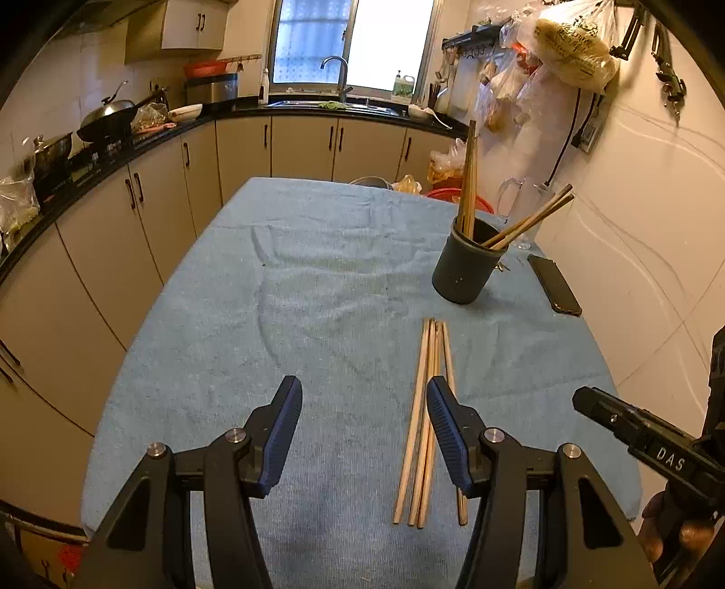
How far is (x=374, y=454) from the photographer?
8.75 inches

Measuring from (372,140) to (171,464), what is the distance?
1575 mm

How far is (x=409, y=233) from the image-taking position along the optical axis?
483 mm

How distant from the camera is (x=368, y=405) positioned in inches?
10.04

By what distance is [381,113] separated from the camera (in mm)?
1231

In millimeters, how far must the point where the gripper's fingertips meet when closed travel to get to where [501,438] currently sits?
73

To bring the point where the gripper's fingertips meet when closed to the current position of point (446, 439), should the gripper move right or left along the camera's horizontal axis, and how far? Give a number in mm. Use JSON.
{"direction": "right", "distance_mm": 31}

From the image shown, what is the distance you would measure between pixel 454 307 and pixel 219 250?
0.352 m

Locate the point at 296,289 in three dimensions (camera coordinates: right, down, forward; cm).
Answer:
(-8.3, -2.7, 34.4)

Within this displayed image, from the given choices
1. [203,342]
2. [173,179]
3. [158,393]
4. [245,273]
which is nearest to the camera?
[158,393]

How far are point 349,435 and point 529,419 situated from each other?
0.684ft

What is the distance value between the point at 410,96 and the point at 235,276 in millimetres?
1945

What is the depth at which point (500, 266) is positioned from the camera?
1.520ft

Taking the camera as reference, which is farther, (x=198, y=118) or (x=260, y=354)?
(x=198, y=118)

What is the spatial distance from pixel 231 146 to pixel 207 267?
140.3 centimetres

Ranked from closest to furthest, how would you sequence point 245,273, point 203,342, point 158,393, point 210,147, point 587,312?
point 158,393, point 203,342, point 245,273, point 587,312, point 210,147

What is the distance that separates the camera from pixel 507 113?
31.20 inches

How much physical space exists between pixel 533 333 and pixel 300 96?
201.6cm

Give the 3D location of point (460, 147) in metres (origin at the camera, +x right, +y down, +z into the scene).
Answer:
(0.461, -0.774, 1.087)

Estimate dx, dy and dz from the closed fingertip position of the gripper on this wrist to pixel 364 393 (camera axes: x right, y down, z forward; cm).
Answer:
(0.3, 4.5, 13.4)

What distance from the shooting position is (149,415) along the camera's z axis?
197 mm

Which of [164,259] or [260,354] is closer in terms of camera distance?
[260,354]

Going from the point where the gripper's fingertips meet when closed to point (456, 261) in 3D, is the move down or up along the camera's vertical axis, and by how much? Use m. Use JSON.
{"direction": "up", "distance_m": 0.099}

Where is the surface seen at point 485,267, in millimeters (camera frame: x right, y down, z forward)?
(155, -56, 326)

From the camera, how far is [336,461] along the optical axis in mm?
213

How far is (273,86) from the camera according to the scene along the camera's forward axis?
1484 millimetres

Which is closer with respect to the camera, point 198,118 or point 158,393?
point 158,393
